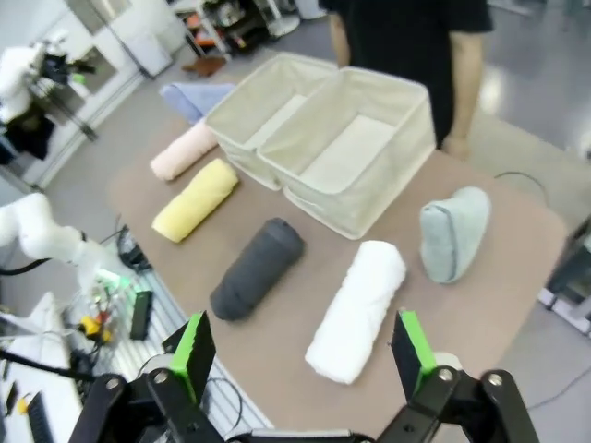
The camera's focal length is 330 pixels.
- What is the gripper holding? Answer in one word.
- Nothing
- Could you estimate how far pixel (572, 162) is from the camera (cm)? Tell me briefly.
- I'd estimate 134.8 centimeters.
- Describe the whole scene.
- Several rolled or folded cloths in different colours lie on a brown table around an open fabric bin with two compartments. A person in a dark top stands behind the table, and black gripper fingers with green strips show at the bottom of the view. White robotic equipment and cables are visible on the left.
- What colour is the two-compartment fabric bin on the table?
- The bin is cream-coloured.
